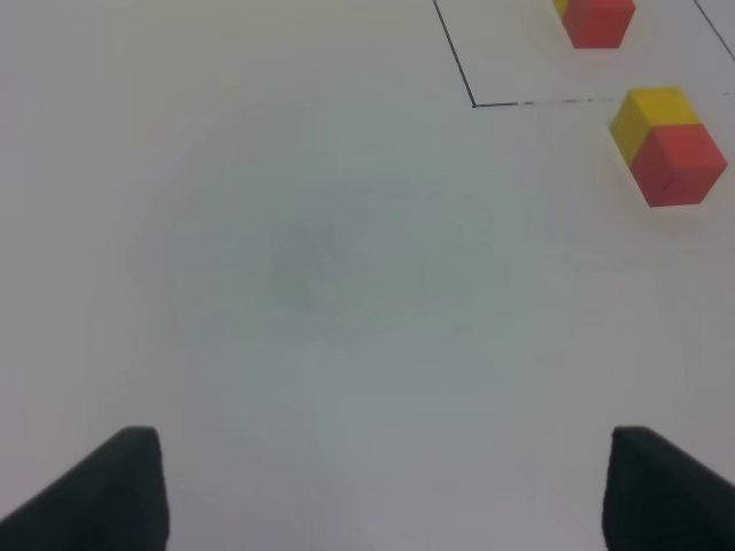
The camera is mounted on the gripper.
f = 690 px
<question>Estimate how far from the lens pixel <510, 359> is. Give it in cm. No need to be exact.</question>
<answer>40 centimeters</answer>
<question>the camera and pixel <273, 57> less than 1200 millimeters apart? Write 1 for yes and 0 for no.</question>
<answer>1</answer>
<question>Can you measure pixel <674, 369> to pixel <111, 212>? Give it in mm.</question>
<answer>355 millimeters</answer>
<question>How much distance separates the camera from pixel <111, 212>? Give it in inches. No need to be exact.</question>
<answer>18 inches</answer>
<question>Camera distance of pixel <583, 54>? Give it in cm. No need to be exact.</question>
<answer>59 centimeters</answer>
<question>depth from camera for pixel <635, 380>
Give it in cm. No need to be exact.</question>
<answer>40 centimeters</answer>
